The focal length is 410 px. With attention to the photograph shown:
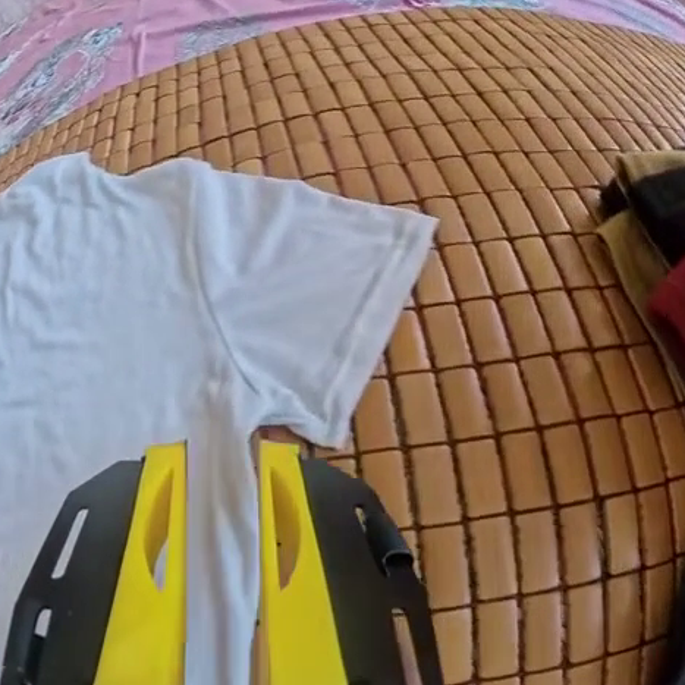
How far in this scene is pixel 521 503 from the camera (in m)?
0.22

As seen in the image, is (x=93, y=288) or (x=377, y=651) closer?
(x=377, y=651)

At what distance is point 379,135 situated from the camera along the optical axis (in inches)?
14.12

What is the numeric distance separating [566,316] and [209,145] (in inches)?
13.31

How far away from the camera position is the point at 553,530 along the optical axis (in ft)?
0.70

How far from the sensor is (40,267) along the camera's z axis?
331mm

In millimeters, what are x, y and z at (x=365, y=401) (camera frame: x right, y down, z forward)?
(15, 35, 252)

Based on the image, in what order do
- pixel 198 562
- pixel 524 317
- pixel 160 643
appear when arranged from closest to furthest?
pixel 160 643
pixel 198 562
pixel 524 317

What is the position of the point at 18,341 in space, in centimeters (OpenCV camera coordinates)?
(-29.0, -1.7, 30.0)

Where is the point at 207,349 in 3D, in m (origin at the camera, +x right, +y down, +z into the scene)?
(-0.091, 0.003, 0.272)

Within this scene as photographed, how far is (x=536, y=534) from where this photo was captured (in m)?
0.21

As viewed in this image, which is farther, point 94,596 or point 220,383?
point 220,383

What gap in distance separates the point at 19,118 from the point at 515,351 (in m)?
0.82

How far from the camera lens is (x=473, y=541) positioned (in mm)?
212

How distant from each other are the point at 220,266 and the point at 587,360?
262 millimetres

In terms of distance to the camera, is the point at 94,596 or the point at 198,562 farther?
the point at 198,562

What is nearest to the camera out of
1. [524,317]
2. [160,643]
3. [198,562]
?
[160,643]

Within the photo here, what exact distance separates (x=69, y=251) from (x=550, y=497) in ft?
1.41

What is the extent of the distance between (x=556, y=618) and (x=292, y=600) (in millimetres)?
213

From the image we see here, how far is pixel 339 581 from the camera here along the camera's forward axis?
70 mm

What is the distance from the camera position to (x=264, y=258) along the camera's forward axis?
11.90 inches

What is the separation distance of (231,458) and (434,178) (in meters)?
0.27

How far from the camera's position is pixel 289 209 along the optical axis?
320mm
